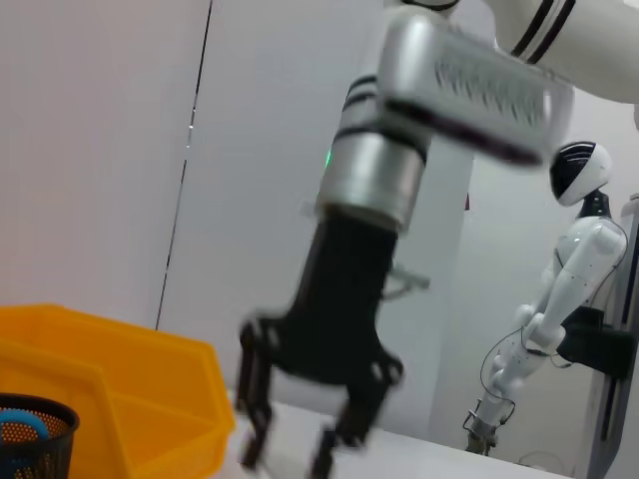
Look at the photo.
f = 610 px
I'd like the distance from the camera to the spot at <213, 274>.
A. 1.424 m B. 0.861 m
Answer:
B.
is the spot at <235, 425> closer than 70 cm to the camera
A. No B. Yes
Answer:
B.
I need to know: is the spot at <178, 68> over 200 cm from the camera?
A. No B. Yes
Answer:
A.
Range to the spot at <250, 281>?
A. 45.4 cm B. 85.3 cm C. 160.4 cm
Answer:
B.
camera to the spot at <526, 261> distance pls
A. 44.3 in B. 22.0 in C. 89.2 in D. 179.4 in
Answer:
C.
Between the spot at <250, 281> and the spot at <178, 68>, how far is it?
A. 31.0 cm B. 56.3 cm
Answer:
A.
